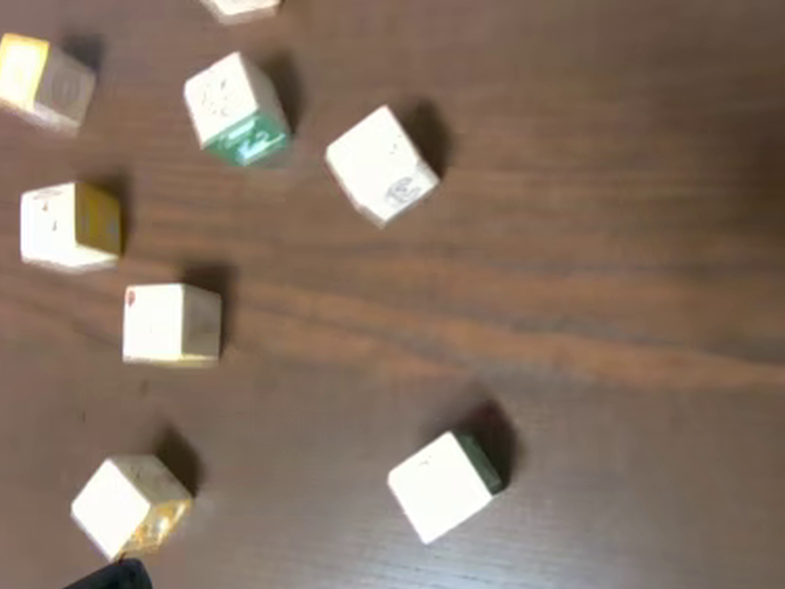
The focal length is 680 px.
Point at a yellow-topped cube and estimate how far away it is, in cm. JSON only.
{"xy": [42, 84], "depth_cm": 31.8}
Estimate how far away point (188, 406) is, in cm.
31.5
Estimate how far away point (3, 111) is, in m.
0.358
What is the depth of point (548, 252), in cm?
27.9
